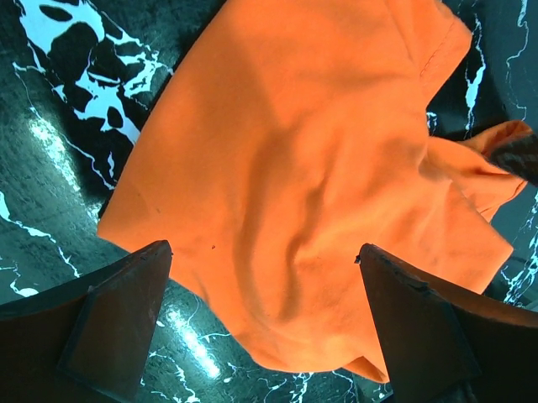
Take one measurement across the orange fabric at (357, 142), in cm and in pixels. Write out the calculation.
Actual span ≈ 22.1 cm
Opposite edges: (218, 315), (456, 19)
Span in pixels = √((456 - 218)² + (315 - 19)²) = 380 px
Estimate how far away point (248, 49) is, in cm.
14.3
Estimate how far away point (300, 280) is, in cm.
18.2
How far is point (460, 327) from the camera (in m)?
0.07
